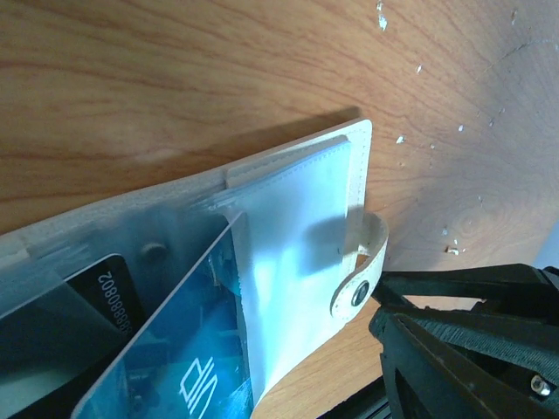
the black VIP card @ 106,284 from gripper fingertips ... 4.8 centimeters
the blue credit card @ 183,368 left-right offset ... 2.2 centimeters left
